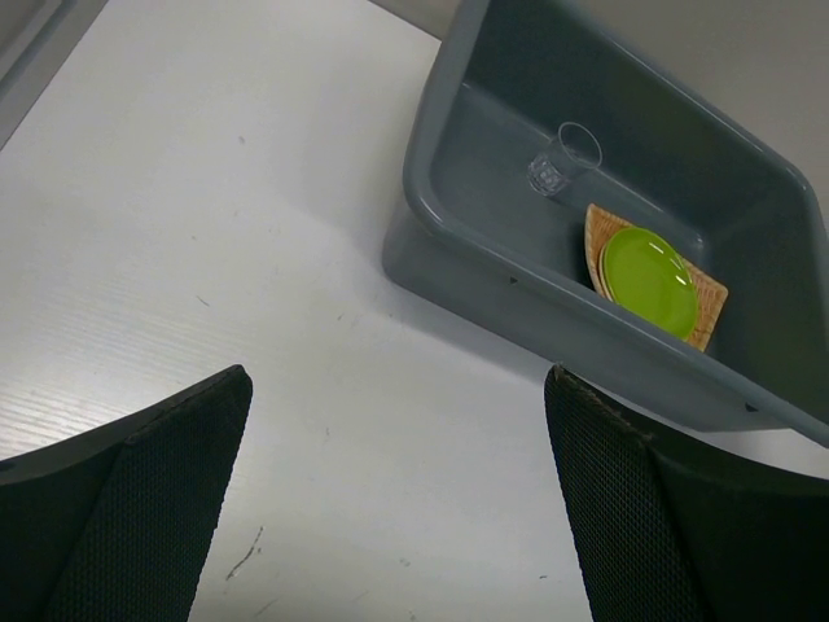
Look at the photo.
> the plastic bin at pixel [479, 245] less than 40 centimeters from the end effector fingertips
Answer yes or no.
yes
